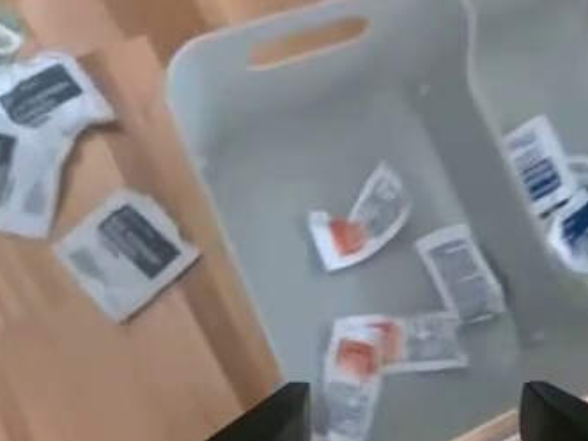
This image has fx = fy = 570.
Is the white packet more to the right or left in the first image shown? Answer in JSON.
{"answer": "left"}
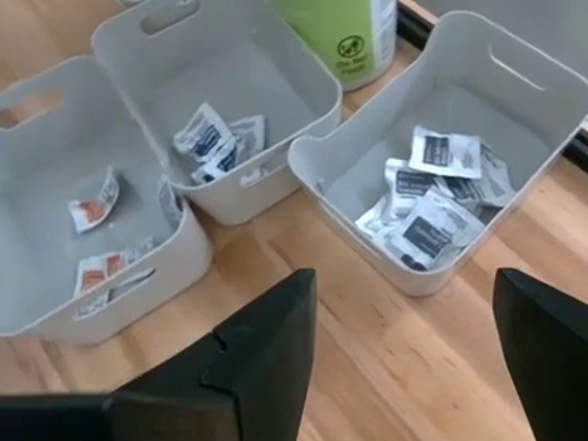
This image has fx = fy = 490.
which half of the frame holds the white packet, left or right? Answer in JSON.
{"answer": "right"}
